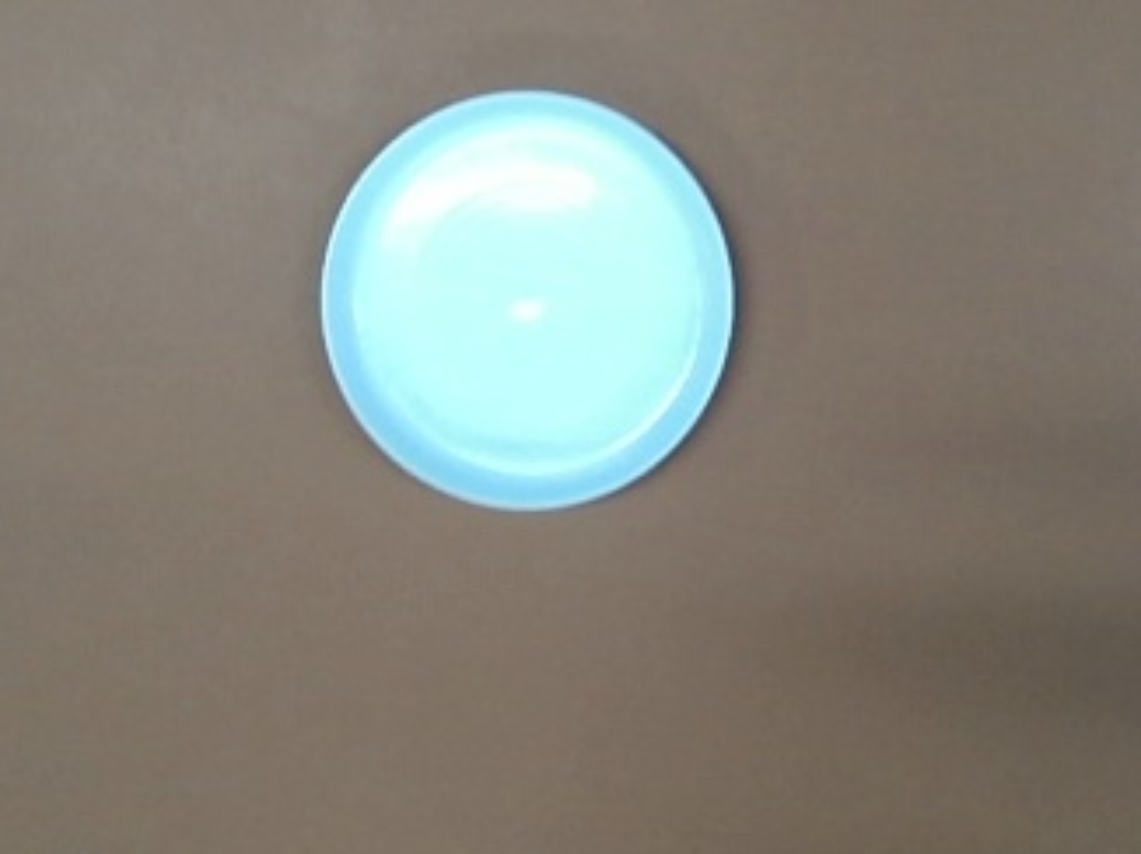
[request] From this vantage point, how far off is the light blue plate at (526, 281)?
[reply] roughly 0.614 m
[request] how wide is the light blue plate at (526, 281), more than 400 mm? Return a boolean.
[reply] false
